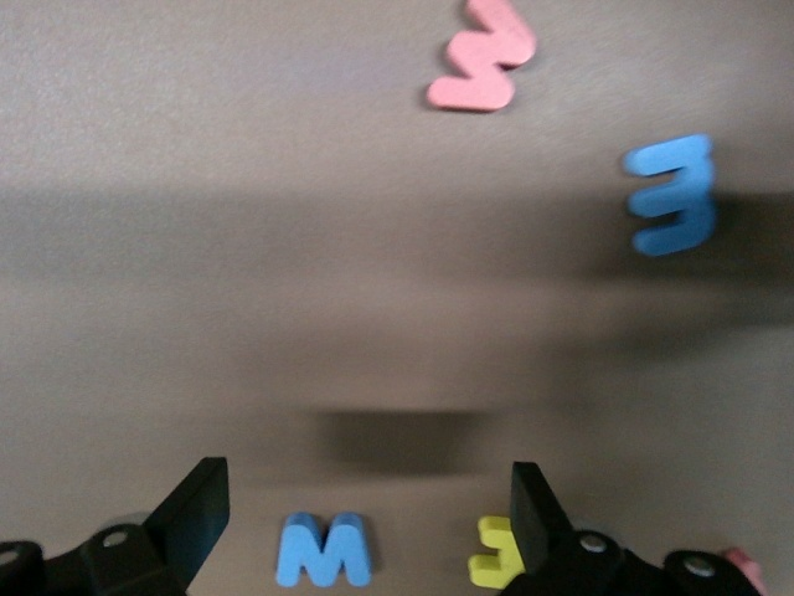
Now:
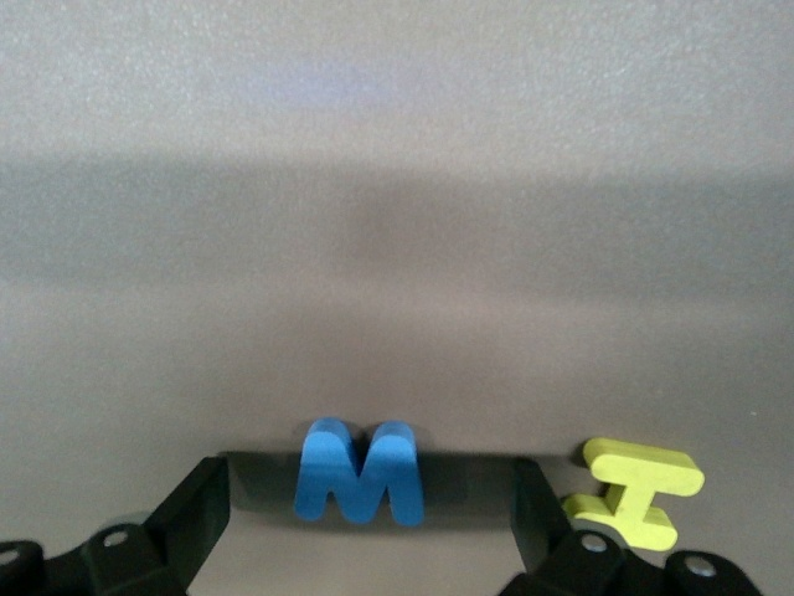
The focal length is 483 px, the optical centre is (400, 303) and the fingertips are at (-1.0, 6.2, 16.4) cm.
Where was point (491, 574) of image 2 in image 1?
out of view
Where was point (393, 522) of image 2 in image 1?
[348, 584]
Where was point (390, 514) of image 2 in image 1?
[346, 579]
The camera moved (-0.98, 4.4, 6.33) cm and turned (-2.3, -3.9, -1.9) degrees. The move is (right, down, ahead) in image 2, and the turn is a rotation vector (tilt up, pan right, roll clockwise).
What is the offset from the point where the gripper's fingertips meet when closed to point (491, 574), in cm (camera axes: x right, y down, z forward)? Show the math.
Match in image 1: out of view, so can't triangulate
Estimated depth ≈ 15.5 cm
Right of the camera = (x - centre x) × depth / focal length = (491 - 400) × 15.5 / 483 = 2.9 cm
Down from the camera = (y - centre y) × depth / focal length = (574 - 303) × 15.5 / 483 = 8.7 cm
From the fingertips = (right, down, depth) - fingertips = (2.9, 8.7, 15.5) - (-1.0, 6.2, 16.4) = (3.9, 2.5, -0.9) cm
If I closed now, would that point be between the fingertips? no
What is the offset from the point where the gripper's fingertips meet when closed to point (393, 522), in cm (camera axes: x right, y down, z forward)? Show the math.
Match in image 1: (348, 584)
Lens distortion: small, but the shift is too small to rely on once the turn is undone
Estimated depth ≈ 15.0 cm
Right of the camera = (x - centre x) × depth / focal length = (393 - 400) × 15.0 / 483 = -0.2 cm
Down from the camera = (y - centre y) × depth / focal length = (522 - 303) × 15.0 / 483 = 6.8 cm
From the fingertips = (right, down, depth) - fingertips = (-0.2, 6.8, 15.0) - (-1.0, 6.2, 16.4) = (0.8, 0.6, -1.4) cm
If I closed now, would that point be between the fingertips? yes
